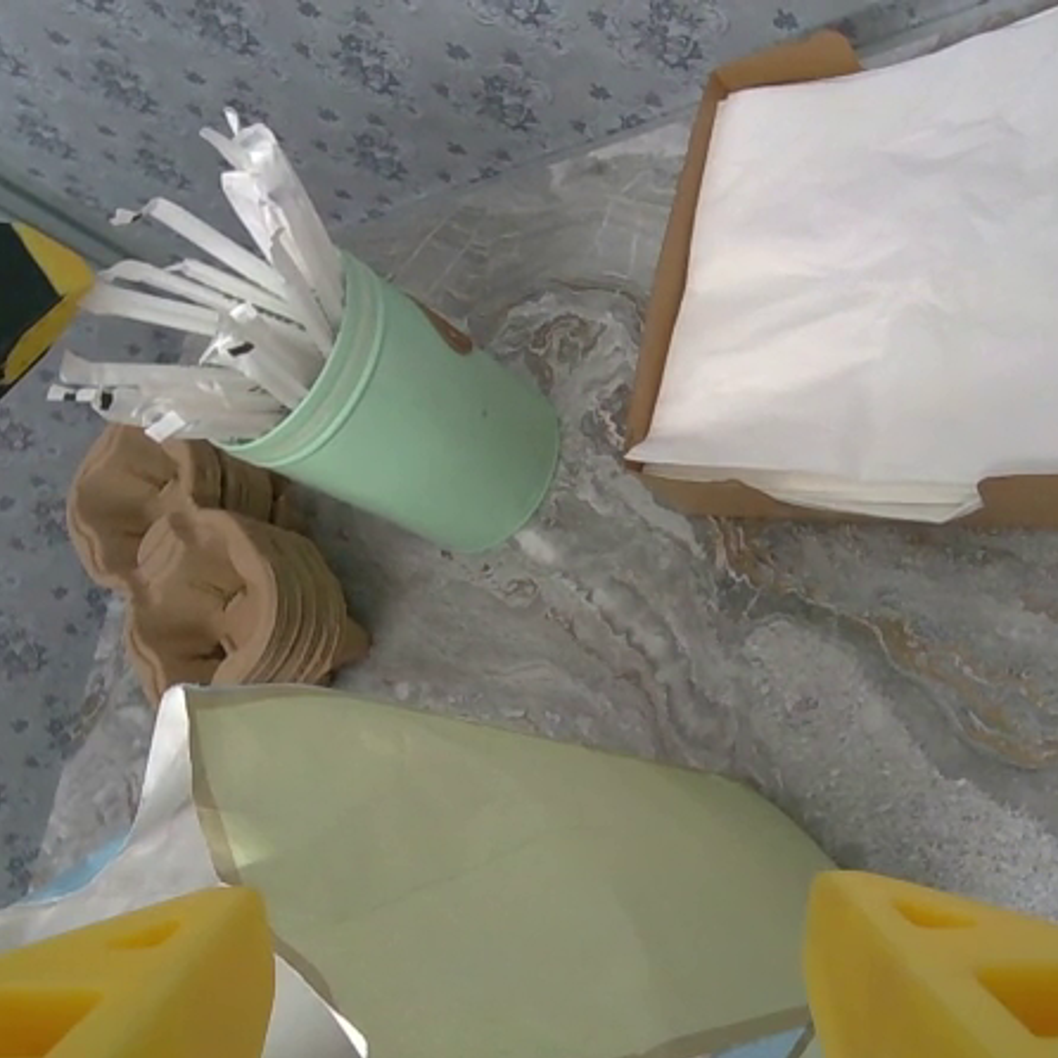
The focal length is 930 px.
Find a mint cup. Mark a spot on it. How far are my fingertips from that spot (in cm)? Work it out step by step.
Where the fingertips would meet: at (535, 921), depth ≈ 9.3 cm
Mint cup: at (430, 437), depth ≈ 43.8 cm
Ahead = object depth - fingertip depth = 43.8 - 9.3 = 34.5 cm
Right of the fingertips ≈ -4.6 cm
Down from the fingertips ≈ -9.8 cm
Distance = sqrt(ahead^2 + right^2 + down^2) = sqrt(34.5^2 + (-4.6)^2 + (-9.8)^2) = 36.2 cm
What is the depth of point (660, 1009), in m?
0.174
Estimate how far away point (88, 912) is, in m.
0.195
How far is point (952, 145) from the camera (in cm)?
37.2
